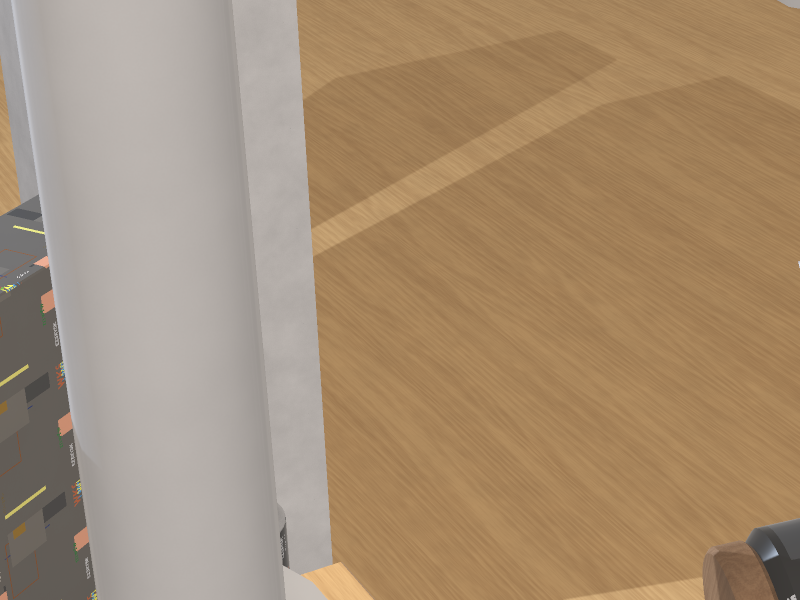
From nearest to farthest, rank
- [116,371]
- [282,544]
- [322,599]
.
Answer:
1. [116,371]
2. [322,599]
3. [282,544]

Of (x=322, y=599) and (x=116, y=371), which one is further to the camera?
(x=322, y=599)

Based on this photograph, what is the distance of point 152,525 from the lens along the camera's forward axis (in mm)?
767

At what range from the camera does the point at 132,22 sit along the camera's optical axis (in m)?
0.673

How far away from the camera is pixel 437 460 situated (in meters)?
2.460

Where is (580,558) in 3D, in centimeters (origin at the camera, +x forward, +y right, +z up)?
(225.0, 21.5, -30.8)

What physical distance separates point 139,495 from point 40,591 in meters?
0.163

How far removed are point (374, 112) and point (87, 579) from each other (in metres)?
2.708

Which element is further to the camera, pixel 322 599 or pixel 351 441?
pixel 351 441

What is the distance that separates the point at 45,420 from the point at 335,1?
3415mm

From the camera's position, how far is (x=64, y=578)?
0.914 m

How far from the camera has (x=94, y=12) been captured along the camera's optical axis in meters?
0.669

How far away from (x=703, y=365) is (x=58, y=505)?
1859mm

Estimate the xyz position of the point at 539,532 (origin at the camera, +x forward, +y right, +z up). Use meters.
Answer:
(2.302, 0.170, -0.284)

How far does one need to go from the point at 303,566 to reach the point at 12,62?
758 millimetres

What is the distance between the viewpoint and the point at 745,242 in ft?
9.892

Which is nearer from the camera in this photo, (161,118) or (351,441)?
(161,118)

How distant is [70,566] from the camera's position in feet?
3.005

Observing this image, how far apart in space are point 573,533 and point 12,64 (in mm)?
914

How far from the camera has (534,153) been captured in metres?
3.379

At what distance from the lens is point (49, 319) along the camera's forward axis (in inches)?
34.01

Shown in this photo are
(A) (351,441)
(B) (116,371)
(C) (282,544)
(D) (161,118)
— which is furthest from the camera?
(A) (351,441)

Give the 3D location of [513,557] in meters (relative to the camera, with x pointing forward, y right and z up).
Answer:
(2.257, 0.136, -0.308)
